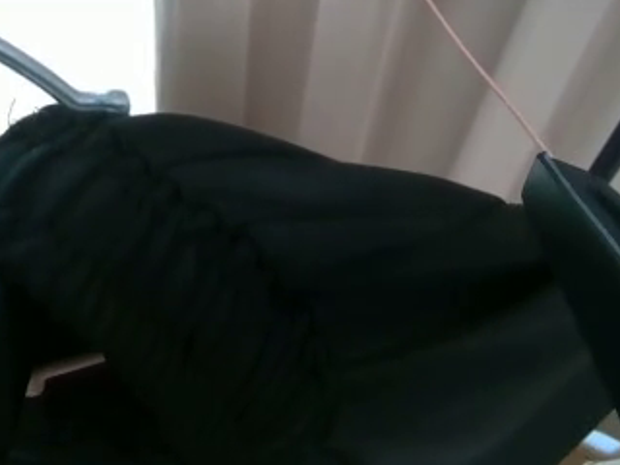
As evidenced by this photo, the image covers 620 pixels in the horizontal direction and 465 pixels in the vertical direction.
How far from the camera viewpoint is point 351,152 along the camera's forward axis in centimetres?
87.0

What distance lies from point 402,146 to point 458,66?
5.90 inches

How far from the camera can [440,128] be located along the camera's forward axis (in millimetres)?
777

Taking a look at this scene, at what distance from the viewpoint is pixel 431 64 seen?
736mm

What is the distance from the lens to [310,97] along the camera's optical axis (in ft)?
2.442

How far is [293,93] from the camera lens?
0.758 m

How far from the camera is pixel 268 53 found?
2.477 feet

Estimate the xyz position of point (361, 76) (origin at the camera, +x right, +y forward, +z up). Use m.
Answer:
(0.061, 0.768, 0.192)

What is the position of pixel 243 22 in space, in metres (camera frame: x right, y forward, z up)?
(-0.082, 0.743, 0.255)

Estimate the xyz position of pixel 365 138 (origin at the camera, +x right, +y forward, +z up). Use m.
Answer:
(0.073, 0.865, 0.130)

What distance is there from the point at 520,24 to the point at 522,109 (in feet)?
0.393

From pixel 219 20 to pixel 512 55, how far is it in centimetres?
33.0

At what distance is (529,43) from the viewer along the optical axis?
687mm

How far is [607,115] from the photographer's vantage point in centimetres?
76.7

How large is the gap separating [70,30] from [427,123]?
1.923 feet

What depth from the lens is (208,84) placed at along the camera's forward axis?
2.540 ft

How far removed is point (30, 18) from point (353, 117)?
55.0 cm
